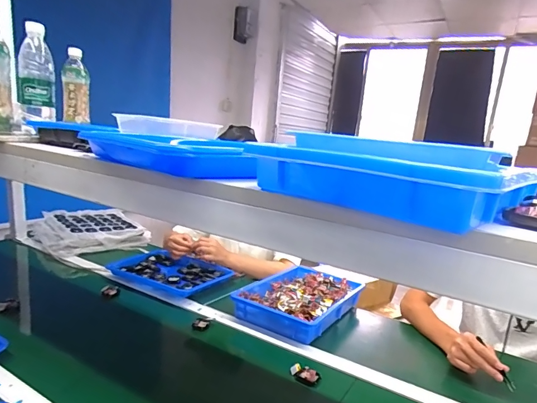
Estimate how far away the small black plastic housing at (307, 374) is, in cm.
76.7
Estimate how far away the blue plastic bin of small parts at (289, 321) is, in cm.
106.2
